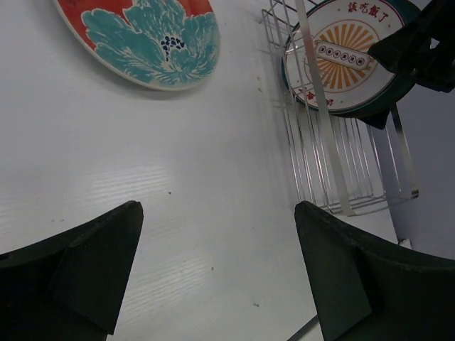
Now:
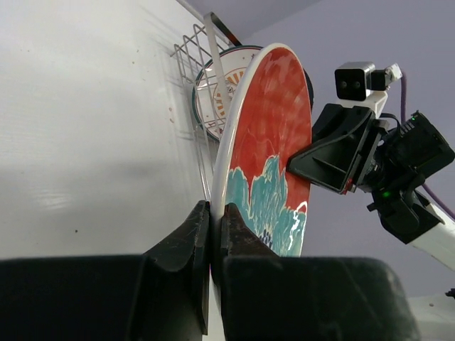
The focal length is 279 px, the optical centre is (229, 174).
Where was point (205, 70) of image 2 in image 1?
[295, 32]
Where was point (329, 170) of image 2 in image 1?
moved
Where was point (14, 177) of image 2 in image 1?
[124, 150]
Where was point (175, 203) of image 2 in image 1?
[262, 171]
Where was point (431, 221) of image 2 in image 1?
moved
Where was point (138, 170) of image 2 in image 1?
[225, 140]
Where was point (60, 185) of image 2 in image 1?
[158, 155]
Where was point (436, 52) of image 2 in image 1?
out of view
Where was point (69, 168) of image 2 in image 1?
[164, 141]
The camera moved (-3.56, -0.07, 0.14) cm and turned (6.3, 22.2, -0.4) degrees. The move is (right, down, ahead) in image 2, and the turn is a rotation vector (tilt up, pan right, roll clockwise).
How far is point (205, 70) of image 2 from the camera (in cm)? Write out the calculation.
In image 1: (295, 32)
Lens distortion: small
Corrected for the turn = (295, 32) rotated by (-6.3, -22.2, 0.4) degrees = (186, 71)
Shift in x = 186 - 205 = -19 px
Pixels from centre = 186 - 229 = -43 px
Depth = (focal length * move right - pixels from centre * move ahead) / shift = (279 * (-3.56) - (-43) * 0.14) / (-19) = (-993.24 - (-6.02)) / (-19) = -987.22 / (-19) = 52.0 cm
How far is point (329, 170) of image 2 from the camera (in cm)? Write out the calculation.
In image 1: it moved, so can't triangulate
Depth by eye: about 30.5 cm
